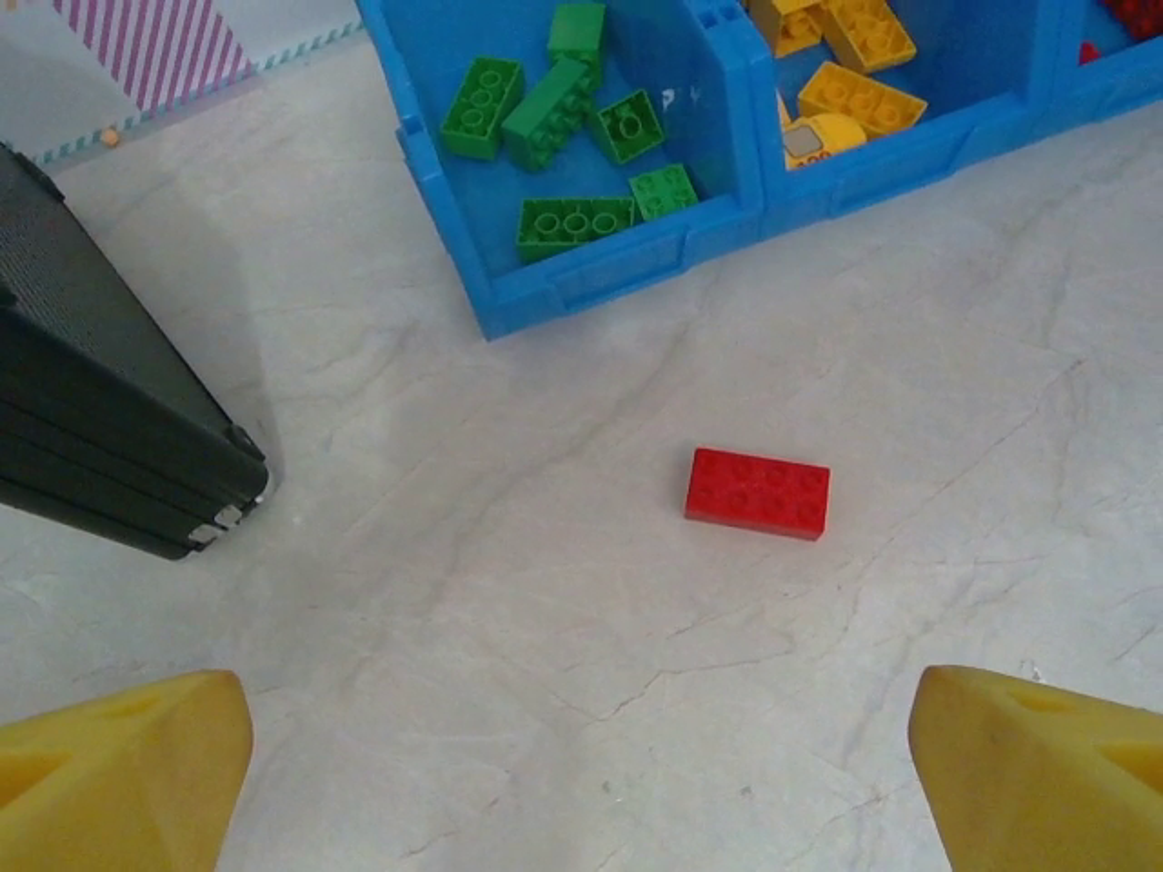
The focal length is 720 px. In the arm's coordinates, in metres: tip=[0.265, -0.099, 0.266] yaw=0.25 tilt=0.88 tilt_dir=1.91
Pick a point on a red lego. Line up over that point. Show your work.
Red lego: pixel (765, 495)
Where the gripper would land: (633, 743)
Error right in the picture ≈ 0.067 m
Error up in the picture ≈ 0.107 m
Picture right, in the arm's axes = (cos(yaw), sin(yaw)) = (cos(0.25), sin(0.25)) = (0.969, 0.247)
Picture up, in the arm's axes = (-sin(yaw), cos(yaw)) = (-0.247, 0.969)
Move = error right × picture right + error up × picture up = 0.067 × (0.969, 0.247) + 0.107 × (-0.247, 0.969) = (0.038, 0.120) m
Target = tip + move = (0.265, -0.099) + (0.038, 0.120) = (0.303, 0.021) m
Length of the move = √(0.038² + 0.120²) = 0.126 m
Lined up to begin with (within 0.02 m)? 0.126 ≥ 0.02, so no
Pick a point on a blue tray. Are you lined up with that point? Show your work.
Blue tray: pixel (1003, 82)
Where the gripper would land: (633, 743)
Error right in the picture ≈ 0.201 m
Error up in the picture ≈ 0.303 m
Picture right, in the arm's axes = (cos(yaw), sin(yaw)) = (cos(0.25), sin(0.25)) = (0.969, 0.247)
Picture up, in the arm's axes = (-sin(yaw), cos(yaw)) = (-0.247, 0.969)
Move = error right × picture right + error up × picture up = 0.201 × (0.969, 0.247) + 0.303 × (-0.247, 0.969) = (0.120, 0.343) m
Target = tip + move = (0.265, -0.099) + (0.120, 0.343) = (0.385, 0.244) m
Length of the move = √(0.120² + 0.343²) = 0.363 m
Lined up (within 0.02 m)? 0.363 ≥ 0.02, so no
